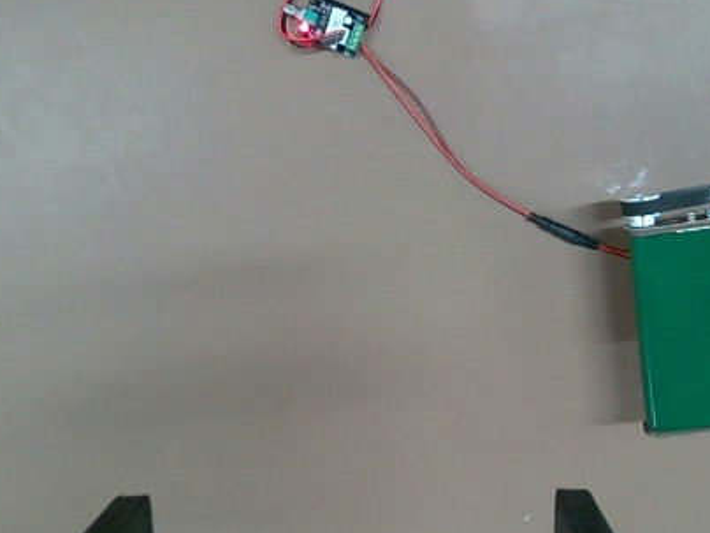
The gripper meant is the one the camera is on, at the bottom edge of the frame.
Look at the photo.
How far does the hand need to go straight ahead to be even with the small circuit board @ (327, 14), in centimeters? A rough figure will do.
38 cm
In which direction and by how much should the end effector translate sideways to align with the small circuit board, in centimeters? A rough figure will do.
left: 5 cm
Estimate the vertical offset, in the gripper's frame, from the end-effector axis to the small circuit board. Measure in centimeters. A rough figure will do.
up: 21 cm
